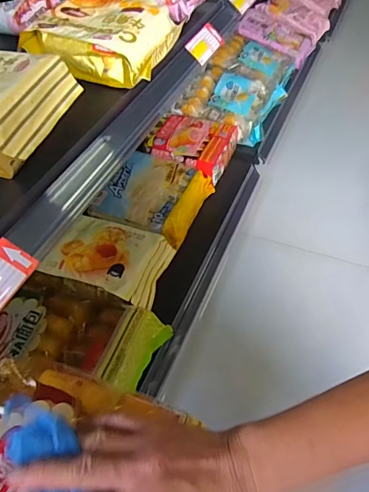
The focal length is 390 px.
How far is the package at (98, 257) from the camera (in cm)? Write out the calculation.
Edge pixels: (40, 262), (152, 302)
Physical size ≈ 20.8 cm
Size in pixels = √((152 − 40)² + (302 − 262)²) = 119 px
Depth = focal length × physical size / size in pixels = 390 × 20.8 / 119 = 68.2 cm
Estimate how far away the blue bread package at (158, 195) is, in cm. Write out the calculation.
Edge pixels: (87, 211), (214, 190)
Physical size ≈ 25.7 cm
Size in pixels = √((214 − 87)² + (211 − 190)²) = 129 px
Depth = focal length × physical size / size in pixels = 390 × 25.7 / 129 = 77.7 cm
